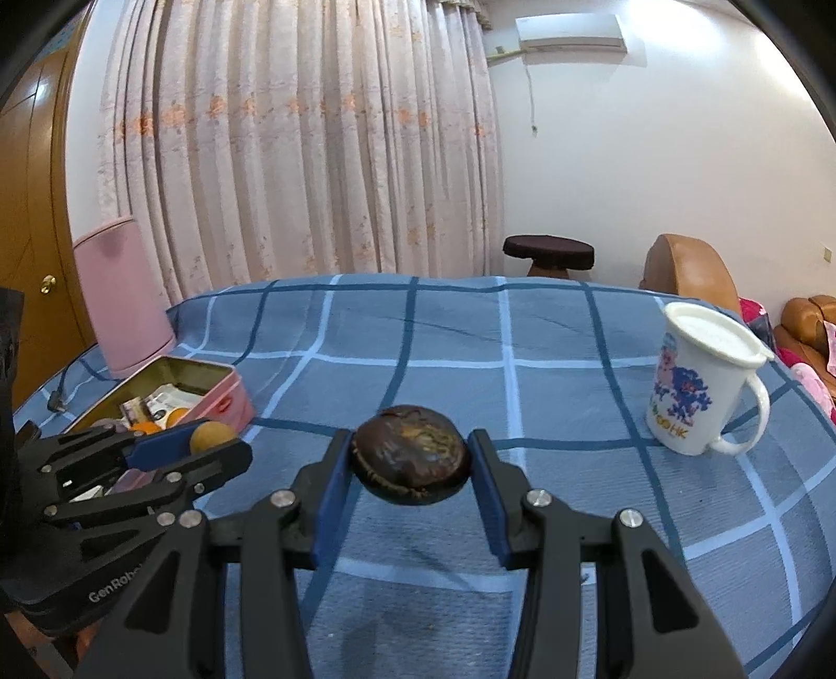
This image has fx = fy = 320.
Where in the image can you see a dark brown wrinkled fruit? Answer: [411, 461]
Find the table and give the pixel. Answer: [523, 335]
